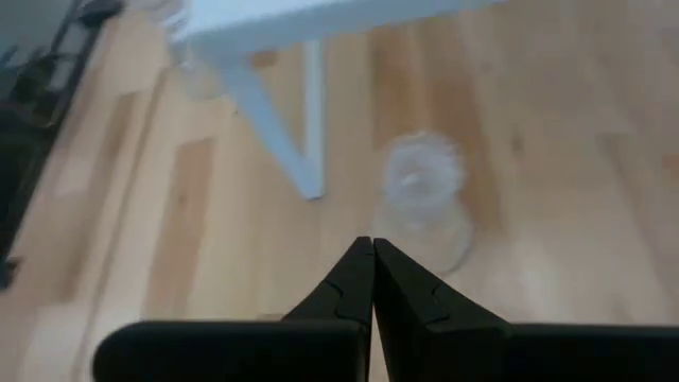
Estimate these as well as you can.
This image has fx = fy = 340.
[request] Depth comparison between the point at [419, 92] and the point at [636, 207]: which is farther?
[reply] As for the point at [419, 92] and the point at [636, 207], the farther away is the point at [419, 92].
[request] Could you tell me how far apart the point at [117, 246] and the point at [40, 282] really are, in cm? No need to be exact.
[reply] The estimated distance from the point at [40, 282] to the point at [117, 246] is 7 cm.
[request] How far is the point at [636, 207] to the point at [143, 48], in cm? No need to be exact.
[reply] The real-world distance between the point at [636, 207] and the point at [143, 48] is approximately 46 cm.
